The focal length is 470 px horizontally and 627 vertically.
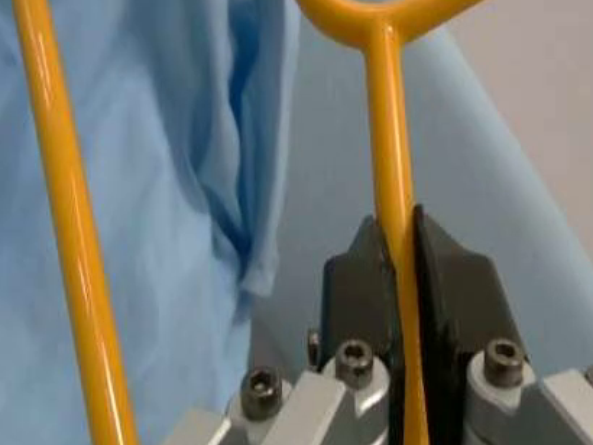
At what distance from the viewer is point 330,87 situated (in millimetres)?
608

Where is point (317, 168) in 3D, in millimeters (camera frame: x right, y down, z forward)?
(29, -53, 616)

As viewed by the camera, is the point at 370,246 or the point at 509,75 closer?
the point at 370,246

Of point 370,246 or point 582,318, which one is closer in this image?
point 370,246

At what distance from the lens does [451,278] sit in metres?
0.10

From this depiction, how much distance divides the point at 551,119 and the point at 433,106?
197 mm

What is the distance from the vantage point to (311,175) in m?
0.62

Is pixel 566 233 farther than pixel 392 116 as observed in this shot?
Yes

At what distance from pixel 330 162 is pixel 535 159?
30.2cm

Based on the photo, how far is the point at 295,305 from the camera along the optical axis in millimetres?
631

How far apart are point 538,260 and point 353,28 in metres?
0.51

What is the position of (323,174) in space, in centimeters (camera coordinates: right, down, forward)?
(3.7, -4.7, 61.5)

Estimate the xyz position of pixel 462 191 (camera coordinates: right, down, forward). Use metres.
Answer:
(0.209, -0.030, 0.572)

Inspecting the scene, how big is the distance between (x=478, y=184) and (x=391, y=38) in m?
0.48

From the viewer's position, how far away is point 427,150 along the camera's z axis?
0.58 metres

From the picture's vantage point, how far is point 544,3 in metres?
0.62

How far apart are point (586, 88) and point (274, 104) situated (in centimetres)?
51.3

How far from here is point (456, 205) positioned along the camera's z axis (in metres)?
0.57

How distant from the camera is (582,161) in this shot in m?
0.62

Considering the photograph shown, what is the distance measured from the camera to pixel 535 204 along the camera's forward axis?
56.9 cm

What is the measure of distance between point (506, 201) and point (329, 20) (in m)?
0.50
